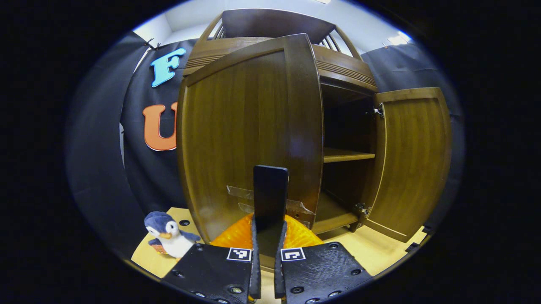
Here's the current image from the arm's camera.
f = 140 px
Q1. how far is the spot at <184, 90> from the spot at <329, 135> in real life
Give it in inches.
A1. approximately 23.1 inches

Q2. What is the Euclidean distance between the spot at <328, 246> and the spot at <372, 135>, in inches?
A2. approximately 15.5 inches

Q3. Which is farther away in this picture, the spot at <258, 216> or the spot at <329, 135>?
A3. the spot at <329, 135>

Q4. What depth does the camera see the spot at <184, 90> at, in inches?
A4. approximately 7.9 inches

